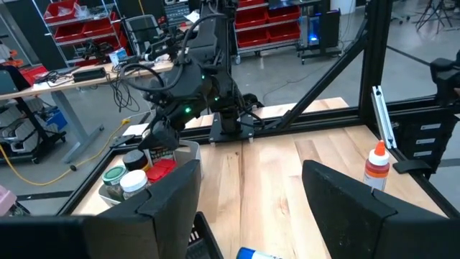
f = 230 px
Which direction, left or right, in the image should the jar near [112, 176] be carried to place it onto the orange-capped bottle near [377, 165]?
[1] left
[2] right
[2] right
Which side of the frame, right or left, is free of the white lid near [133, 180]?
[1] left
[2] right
[2] right
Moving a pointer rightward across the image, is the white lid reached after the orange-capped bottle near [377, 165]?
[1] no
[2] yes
[1] no
